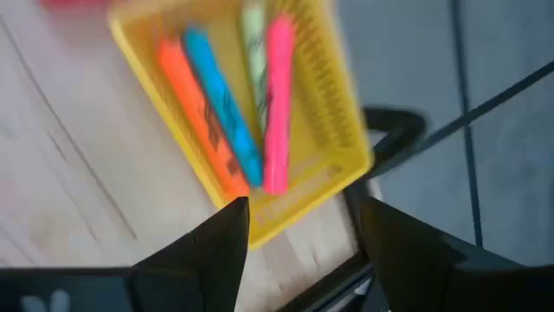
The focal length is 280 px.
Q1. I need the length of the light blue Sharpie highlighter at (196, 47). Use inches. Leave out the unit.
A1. 4.5

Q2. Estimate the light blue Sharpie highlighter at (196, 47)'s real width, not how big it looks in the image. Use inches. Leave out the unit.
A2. 0.6

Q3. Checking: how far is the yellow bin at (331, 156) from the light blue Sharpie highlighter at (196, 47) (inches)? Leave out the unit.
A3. 5.2

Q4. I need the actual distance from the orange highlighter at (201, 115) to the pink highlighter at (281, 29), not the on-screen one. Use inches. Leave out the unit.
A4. 3.1

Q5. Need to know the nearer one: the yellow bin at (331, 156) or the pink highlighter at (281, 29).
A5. pink highlighter

